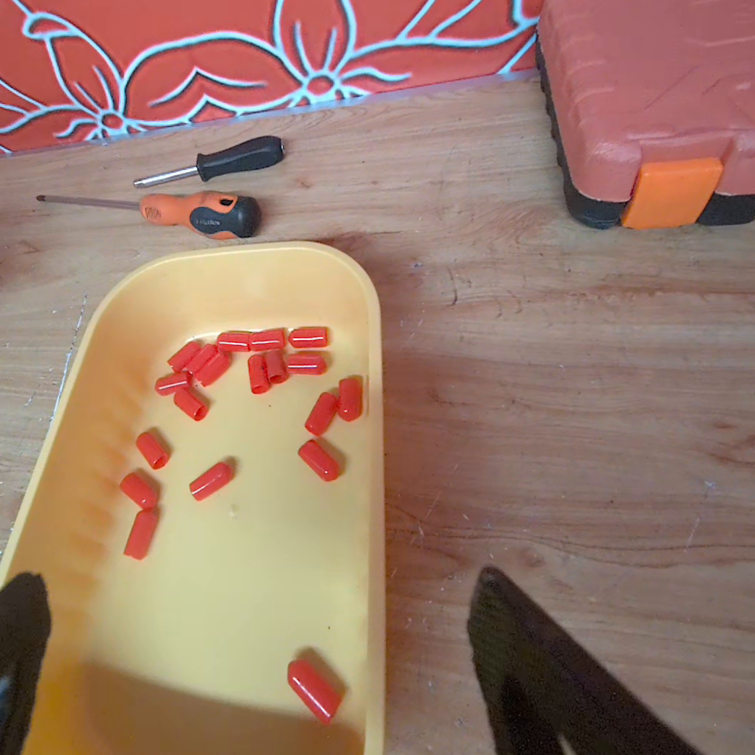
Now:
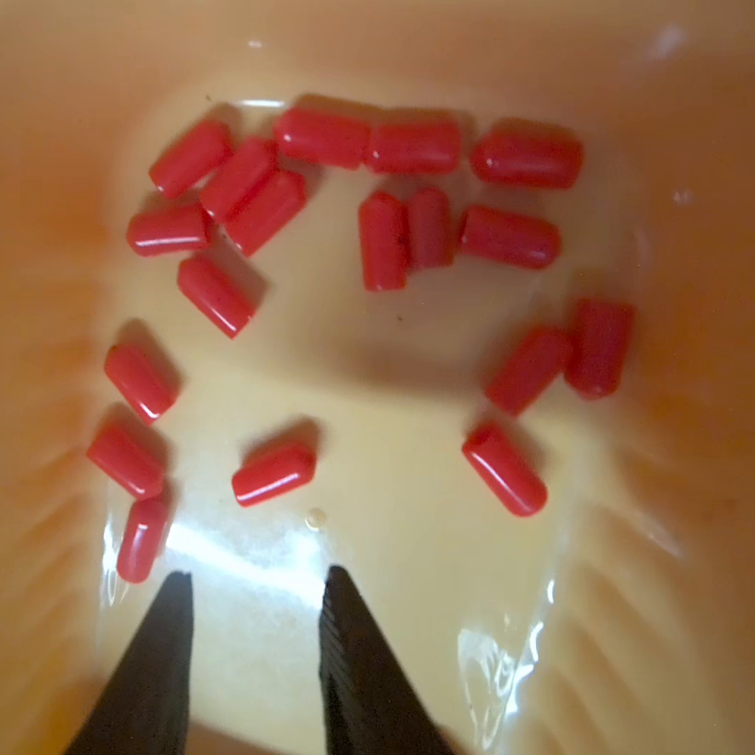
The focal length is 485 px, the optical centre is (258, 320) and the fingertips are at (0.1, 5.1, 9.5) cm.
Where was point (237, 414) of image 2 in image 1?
[196, 461]
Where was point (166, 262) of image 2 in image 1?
[170, 395]
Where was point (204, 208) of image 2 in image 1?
[188, 371]
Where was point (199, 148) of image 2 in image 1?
[187, 351]
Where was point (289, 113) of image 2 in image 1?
[220, 336]
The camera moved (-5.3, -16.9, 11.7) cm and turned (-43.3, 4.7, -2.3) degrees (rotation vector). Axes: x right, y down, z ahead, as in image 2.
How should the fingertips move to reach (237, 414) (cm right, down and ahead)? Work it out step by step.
Match in image 1: (196, 461)
Lens distortion: small
With the camera's turn undone = (196, 461) rotated by (43.3, -4.7, 2.3) degrees = (148, 67)
Disparity in y = 67 - 414 = -347 px
Pixels from centre = 67 - 320 = -253 px
Depth = (focal length · move down - pixels from centre · move ahead) / disparity = (485 · (-16.9) - (-253) · 11.7) / (-347) = (-8196.5 - (-2960.1)) / (-347) = -5236.4 / (-347) = 15.1 cm
Right of the camera ≈ -0.7 cm
Down from the camera ≈ 2.7 cm
Offset = (right, down, depth) - fingertips = (-0.7, 2.7, 15.1) - (0.1, 5.1, 9.5) = (-0.8, -2.4, 5.6) cm
If I closed now, would that point be between the fingertips? no
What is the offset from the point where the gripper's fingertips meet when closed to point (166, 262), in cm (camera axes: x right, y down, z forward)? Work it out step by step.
Match in image 1: (170, 395)
Lens distortion: small
With the camera's turn undone = (170, 395) rotated by (43.3, -4.7, 2.3) degrees = (109, -23)
Disparity in y = -23 - 262 = -285 px
Pixels from centre = -23 - 320 = -343 px
Depth = (focal length · move down - pixels from centre · move ahead) / disparity = (485 · (-16.9) - (-343) · 11.7) / (-285) = (-8196.5 - (-4013.1)) / (-285) = -4183.4 / (-285) = 14.7 cm
Right of the camera ≈ -2.8 cm
Down from the camera ≈ -1.6 cm
Offset = (right, down, depth) - fingertips = (-2.8, -1.6, 14.7) - (0.1, 5.1, 9.5) = (-2.9, -6.7, 5.2) cm
If I closed now, would that point be between the fingertips? no
